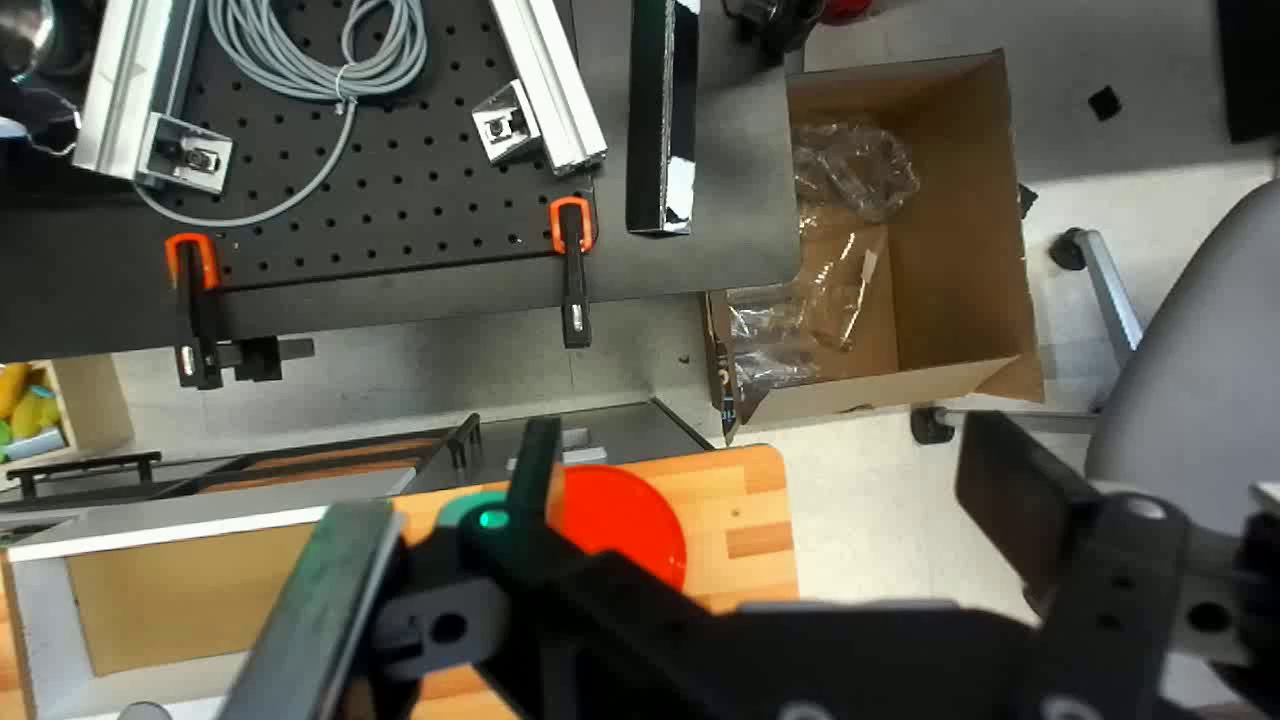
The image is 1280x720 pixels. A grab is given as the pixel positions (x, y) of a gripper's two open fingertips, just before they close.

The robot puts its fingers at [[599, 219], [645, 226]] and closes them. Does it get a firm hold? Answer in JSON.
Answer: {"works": false, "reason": "misses"}

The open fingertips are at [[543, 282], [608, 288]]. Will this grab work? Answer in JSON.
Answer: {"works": true}

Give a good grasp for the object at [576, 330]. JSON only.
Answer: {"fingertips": [[550, 272], [597, 272]]}

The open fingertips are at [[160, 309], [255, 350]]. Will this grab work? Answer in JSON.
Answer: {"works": true}

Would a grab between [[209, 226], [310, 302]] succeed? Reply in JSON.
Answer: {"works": false, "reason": "off_balance"}

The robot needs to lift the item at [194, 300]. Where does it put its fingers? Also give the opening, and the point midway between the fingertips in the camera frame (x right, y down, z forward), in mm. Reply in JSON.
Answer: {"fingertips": [[160, 339], [238, 295]], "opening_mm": 63, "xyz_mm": [-305, -30, 510]}

